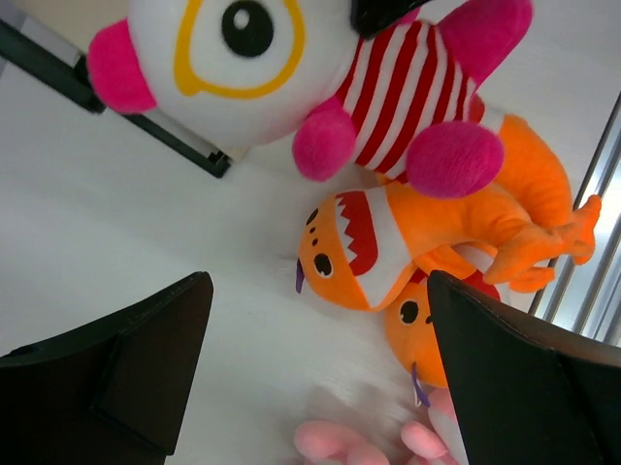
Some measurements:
From the tips of the fingers, how far is it to the pink doll located at (339, 444), in millimeters? Just the number.
284
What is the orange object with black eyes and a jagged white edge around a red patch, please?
It is an orange plush toy that looks like a cartoon animal.
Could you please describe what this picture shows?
A gripper's dark jaws are over a pale surface with several colourful plush toys, including orange ones with purple tongues or tails and a white and pink one in a striped top.
Is the striped magenta toy located at (291, 68) still farther away than 30 mm along the line the tool tip is pointing?
Yes.
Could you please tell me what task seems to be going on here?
The gripper seems to be picking up or sorting soft toys.
What's the sideways correction so the jaws line up with the striped magenta toy located at (291, 68), in millimeters?
12 left
